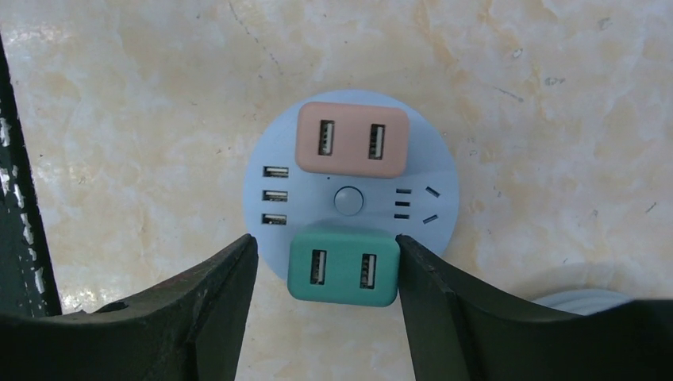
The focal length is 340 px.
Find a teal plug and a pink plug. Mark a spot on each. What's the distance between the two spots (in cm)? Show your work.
Teal plug: pixel (343, 266), depth: about 12.2 cm
Pink plug: pixel (353, 139), depth: about 12.1 cm
Difference across the image: about 4.5 cm
Depth difference = 12.2 - 12.1 = 0.1 cm
Distance = sqrt(difference across the image^2 + depth difference^2) = sqrt(4.5^2 + 0.1^2) = 4.5 cm
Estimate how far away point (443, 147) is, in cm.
16.8
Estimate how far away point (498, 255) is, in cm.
19.9
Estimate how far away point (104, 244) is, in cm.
21.0
